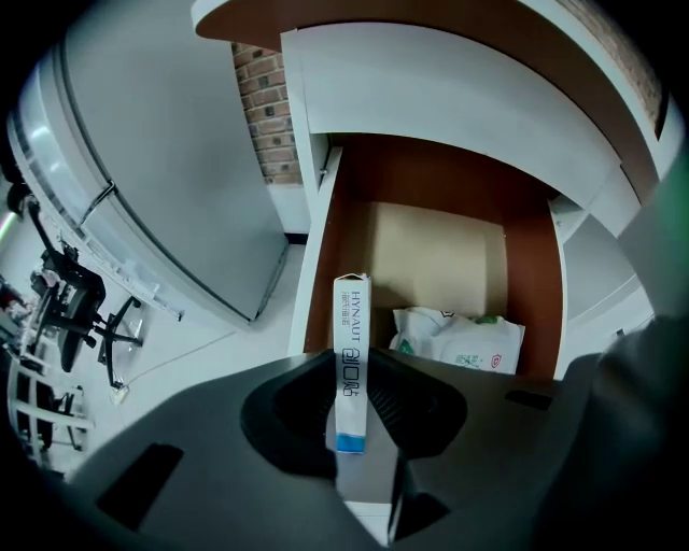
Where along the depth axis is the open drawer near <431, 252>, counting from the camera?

Looks like 22.1 centimetres.

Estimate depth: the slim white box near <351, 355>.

The depth is 9.5 centimetres.

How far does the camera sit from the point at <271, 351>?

Close to 66.3 centimetres.

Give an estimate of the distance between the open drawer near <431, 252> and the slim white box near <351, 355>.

That's roughly 19.4 centimetres.

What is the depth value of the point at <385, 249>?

That's 22.6 centimetres.

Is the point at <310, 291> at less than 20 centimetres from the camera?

yes

